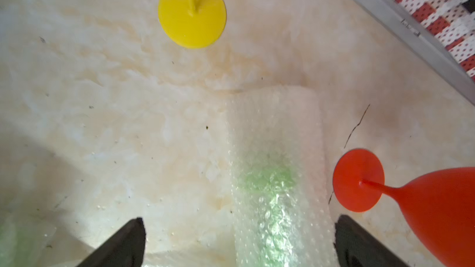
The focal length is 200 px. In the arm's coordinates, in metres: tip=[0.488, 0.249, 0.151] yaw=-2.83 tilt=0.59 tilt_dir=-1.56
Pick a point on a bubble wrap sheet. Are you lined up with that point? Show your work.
Bubble wrap sheet: at (284, 234)
Where the gripper would land: (215, 181)
Gap right in the picture ≈ 0.050 m
Gap up in the picture ≈ -0.025 m
Picture right, in the arm's axes = (cos(yaw), sin(yaw)) = (cos(-2.83), sin(-2.83)) = (-0.952, -0.307)
Picture up, in the arm's axes = (-sin(yaw), cos(yaw)) = (0.307, -0.952)
Move = gap right * picture right + gap up * picture up = 0.050 * (-0.952, -0.307) + (-0.025) * (0.307, -0.952) = (-0.055, 0.008) m
Goal = tip + move = (0.488, 0.249) + (-0.055, 0.008) = (0.433, 0.257) m
Length of the move = sqrt((-0.055)^2 + 0.008^2) = 0.056 m
Lined up (within 0.02 m)? 0.056 >= 0.02, so no
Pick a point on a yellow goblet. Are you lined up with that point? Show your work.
Yellow goblet: at (192, 11)
Where the gripper would land: (215, 181)
Gap right in the picture ≈ -0.030 m
Gap up in the picture ≈ 0.179 m
Picture right, in the arm's axes = (cos(yaw), sin(yaw)) = (cos(-2.83), sin(-2.83)) = (-0.952, -0.307)
Picture up, in the arm's axes = (-sin(yaw), cos(yaw)) = (0.307, -0.952)
Move = gap right * picture right + gap up * picture up = -0.030 * (-0.952, -0.307) + 0.179 * (0.307, -0.952) = (0.084, -0.161) m
Goal = tip + move = (0.488, 0.249) + (0.084, -0.161) = (0.572, 0.088) m
Length of the move = sqrt(0.084^2 + (-0.161)^2) = 0.182 m
Lined up (within 0.02 m)? 0.182 >= 0.02, so no
